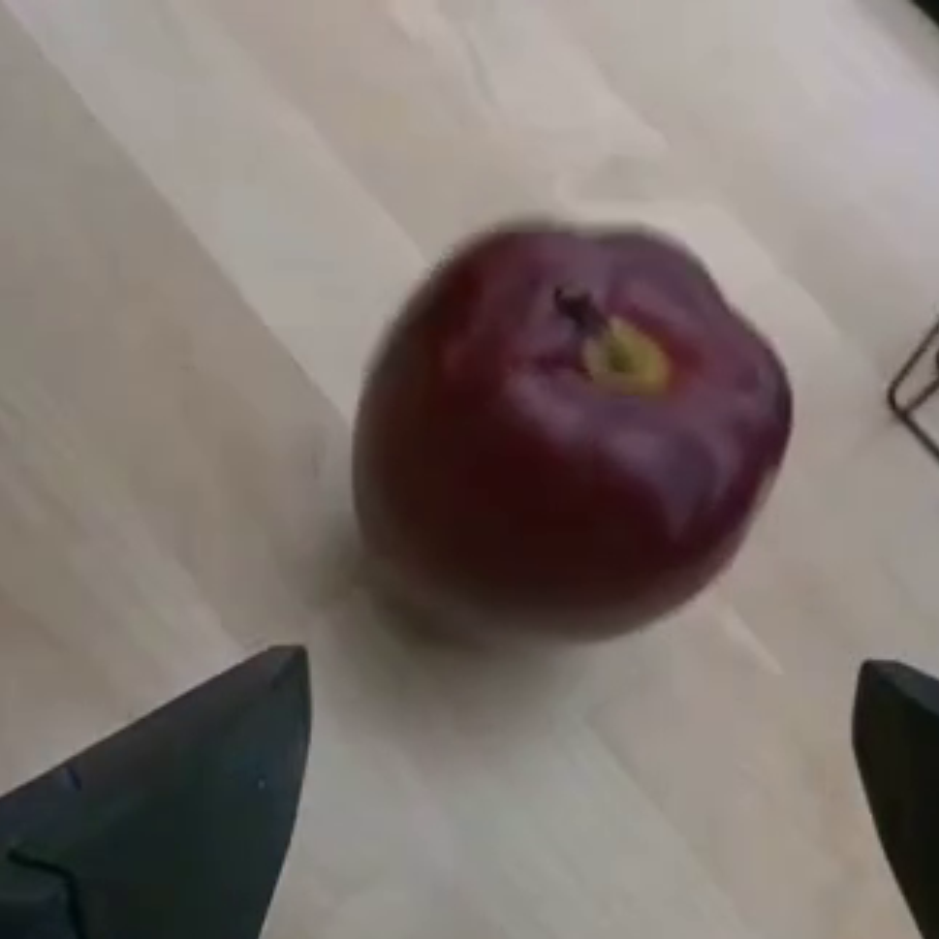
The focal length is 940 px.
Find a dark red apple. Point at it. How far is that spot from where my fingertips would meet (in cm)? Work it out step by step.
Where the fingertips would meet: at (596, 689), depth ≈ 10.9 cm
Dark red apple: at (574, 408), depth ≈ 13.3 cm
Ahead = object depth - fingertip depth = 13.3 - 10.9 = 2.4 cm
Right of the fingertips ≈ -0.1 cm
Down from the fingertips ≈ -3.5 cm
Distance = sqrt(ahead^2 + right^2 + down^2) = sqrt(2.4^2 + (-0.1)^2 + (-3.5)^2) = 4.2 cm
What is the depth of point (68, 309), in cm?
20.3
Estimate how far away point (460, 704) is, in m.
0.190
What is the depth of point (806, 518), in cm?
23.7
